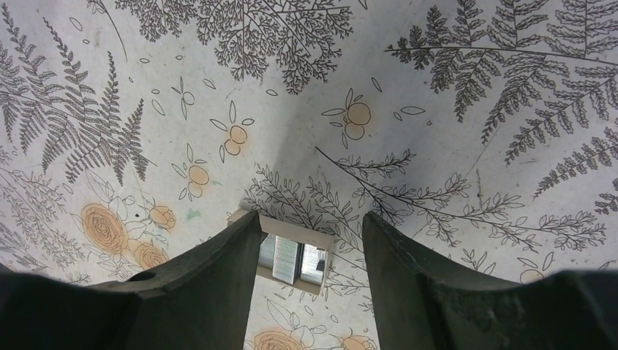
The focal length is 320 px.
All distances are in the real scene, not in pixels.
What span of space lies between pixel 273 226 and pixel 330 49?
3.41 inches

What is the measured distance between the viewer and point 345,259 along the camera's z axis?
164 mm

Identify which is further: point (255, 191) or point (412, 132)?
point (255, 191)

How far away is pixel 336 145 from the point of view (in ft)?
0.472

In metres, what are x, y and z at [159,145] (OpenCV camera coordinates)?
(-0.083, -0.017, 0.176)

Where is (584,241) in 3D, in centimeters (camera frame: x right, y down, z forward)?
(11.1, 2.7, 12.5)

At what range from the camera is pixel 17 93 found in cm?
19.7

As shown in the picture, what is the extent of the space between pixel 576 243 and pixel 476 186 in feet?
0.150

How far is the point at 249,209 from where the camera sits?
0.565ft

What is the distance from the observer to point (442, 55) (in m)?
0.119

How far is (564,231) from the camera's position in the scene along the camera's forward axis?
4.97 inches

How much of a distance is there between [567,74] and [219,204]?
0.541 feet

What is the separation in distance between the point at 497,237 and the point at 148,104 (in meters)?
0.183

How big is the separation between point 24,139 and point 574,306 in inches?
11.14

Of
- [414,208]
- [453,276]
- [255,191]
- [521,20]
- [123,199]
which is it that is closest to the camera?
[453,276]

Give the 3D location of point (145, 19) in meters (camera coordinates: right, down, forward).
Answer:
(-0.079, -0.075, 0.152)

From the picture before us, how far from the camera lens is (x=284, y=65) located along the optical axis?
139 mm

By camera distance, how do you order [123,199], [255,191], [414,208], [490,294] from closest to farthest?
1. [490,294]
2. [414,208]
3. [255,191]
4. [123,199]

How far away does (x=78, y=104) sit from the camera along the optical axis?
0.606 ft

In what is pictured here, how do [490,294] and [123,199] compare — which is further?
[123,199]

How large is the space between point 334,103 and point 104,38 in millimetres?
125

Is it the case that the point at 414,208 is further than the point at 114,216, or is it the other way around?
the point at 114,216

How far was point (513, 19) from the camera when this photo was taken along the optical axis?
0.355ft
